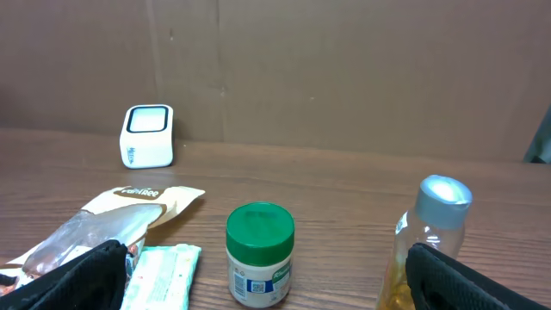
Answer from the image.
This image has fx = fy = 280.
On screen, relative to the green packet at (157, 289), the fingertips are higher.
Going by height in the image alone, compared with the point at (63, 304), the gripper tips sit higher.
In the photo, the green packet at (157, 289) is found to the left of the gripper.
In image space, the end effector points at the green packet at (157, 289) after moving down.
